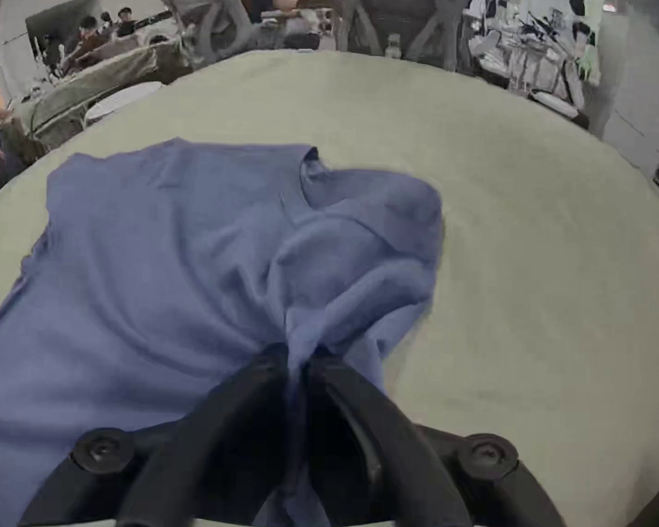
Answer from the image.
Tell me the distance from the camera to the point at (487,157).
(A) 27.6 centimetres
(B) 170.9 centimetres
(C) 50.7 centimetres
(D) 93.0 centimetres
A

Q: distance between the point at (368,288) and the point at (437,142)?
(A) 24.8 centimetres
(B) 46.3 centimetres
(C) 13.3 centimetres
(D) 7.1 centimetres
A

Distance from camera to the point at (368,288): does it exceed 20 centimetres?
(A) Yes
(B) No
B

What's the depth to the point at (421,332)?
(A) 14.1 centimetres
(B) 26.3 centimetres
A

